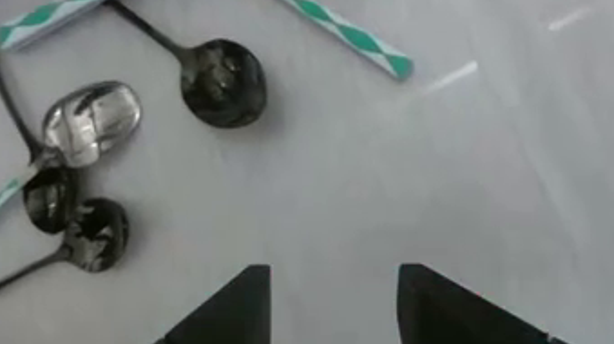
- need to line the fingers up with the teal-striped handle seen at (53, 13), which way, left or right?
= left
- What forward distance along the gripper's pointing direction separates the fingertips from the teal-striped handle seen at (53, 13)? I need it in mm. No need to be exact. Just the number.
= 251
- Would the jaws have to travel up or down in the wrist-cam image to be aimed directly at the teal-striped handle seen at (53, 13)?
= up
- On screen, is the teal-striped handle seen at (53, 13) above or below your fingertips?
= above
